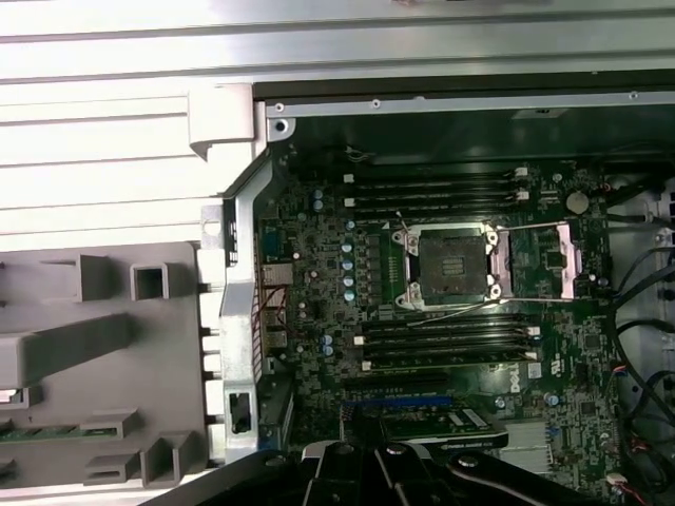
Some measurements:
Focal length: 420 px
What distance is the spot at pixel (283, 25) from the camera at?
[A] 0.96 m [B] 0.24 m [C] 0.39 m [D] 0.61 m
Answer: [C]
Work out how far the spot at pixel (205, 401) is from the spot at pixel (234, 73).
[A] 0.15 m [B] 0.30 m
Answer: [B]
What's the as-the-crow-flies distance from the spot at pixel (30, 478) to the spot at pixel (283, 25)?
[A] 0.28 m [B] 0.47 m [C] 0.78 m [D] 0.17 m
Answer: [B]
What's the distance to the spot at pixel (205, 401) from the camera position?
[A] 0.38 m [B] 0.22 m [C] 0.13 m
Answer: [A]
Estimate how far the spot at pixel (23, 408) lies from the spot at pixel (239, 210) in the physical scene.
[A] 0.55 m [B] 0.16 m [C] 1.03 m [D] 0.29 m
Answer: [D]
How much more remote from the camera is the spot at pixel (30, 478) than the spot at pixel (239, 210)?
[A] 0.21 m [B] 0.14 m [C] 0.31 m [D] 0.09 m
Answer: [B]
